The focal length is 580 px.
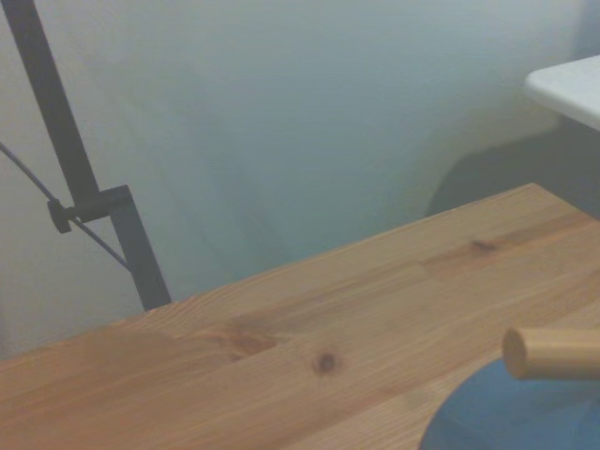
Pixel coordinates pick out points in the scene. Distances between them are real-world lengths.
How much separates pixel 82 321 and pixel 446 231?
0.533m

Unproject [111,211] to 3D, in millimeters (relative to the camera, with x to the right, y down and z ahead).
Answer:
(-180, -16, 557)

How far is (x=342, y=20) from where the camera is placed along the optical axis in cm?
73.9

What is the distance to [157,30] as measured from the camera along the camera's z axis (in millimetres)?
650

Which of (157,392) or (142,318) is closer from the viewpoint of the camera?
(157,392)

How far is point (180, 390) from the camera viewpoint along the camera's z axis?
407 mm

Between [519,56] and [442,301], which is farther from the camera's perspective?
[519,56]

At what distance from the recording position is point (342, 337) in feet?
1.442

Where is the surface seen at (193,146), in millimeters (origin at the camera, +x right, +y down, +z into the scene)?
(-135, -105, 746)

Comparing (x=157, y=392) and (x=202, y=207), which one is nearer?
(x=157, y=392)

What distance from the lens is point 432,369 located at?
410 mm

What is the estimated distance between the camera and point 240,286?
1.629 ft

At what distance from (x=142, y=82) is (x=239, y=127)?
0.139 m

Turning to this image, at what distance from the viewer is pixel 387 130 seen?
2.853 feet

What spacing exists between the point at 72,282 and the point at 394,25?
552 mm

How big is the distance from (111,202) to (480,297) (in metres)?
0.348

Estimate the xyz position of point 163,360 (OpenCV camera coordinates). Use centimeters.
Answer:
(-10.0, 9.9, 43.2)

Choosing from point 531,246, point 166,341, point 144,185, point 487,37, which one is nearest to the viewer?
point 166,341

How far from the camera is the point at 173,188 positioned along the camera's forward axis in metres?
0.769

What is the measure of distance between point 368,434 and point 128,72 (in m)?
0.488

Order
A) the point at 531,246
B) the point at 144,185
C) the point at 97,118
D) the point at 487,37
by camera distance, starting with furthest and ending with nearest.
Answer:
the point at 487,37 > the point at 144,185 > the point at 97,118 > the point at 531,246

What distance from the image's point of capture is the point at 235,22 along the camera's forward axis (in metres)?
0.681

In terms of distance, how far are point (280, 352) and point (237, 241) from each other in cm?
44.4
